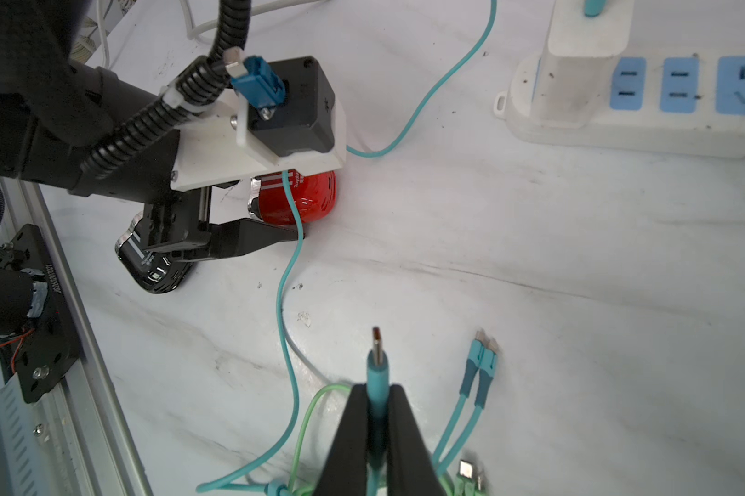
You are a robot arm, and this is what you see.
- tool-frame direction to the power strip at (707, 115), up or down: up
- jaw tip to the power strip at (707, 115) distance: 22.0 cm
